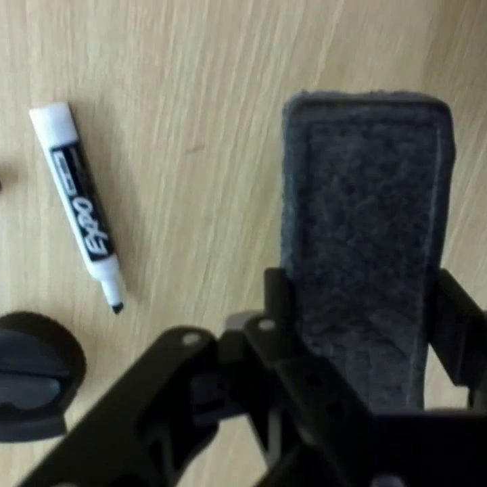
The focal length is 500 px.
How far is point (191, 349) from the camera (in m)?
0.112
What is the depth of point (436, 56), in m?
0.223
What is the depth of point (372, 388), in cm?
16.1
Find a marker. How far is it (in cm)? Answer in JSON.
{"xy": [51, 117], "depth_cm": 24.0}
